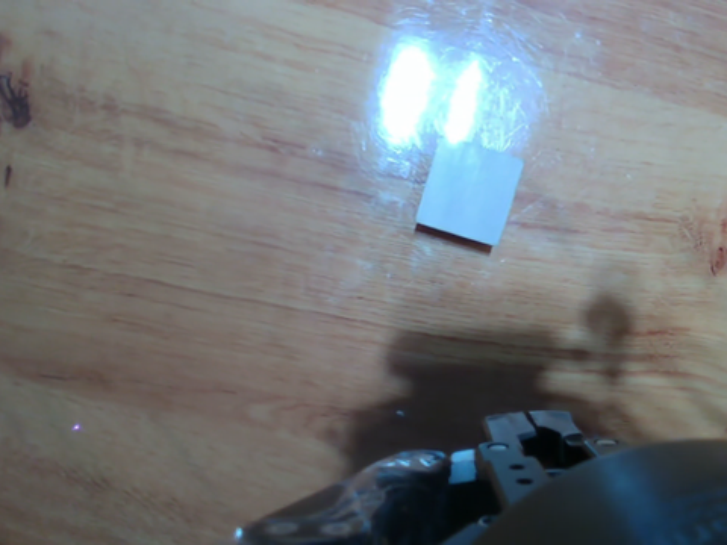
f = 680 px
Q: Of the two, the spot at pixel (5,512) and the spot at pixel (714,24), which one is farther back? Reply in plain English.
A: Between the spot at pixel (714,24) and the spot at pixel (5,512), the one that lies farther from the camera is the spot at pixel (5,512).
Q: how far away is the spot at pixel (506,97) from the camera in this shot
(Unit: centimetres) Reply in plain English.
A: The spot at pixel (506,97) has a depth from the camera of 41.1 centimeters.
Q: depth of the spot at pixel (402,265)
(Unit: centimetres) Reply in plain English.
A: Seen from the camera, the spot at pixel (402,265) lies at a depth of 42.7 centimeters.
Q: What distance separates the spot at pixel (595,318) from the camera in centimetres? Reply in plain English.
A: From the viewpoint of this photo, the spot at pixel (595,318) is 41.8 centimeters away.
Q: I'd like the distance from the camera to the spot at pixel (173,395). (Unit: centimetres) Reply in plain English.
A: In camera coordinates, the spot at pixel (173,395) has a depth of 45.0 centimeters.
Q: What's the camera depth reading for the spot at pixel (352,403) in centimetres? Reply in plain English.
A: The distance from the camera to the spot at pixel (352,403) comes out to 43.8 centimeters.
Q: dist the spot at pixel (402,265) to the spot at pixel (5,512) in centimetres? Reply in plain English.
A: The straight-line distance between the spot at pixel (402,265) and the spot at pixel (5,512) is 30.9 centimeters.
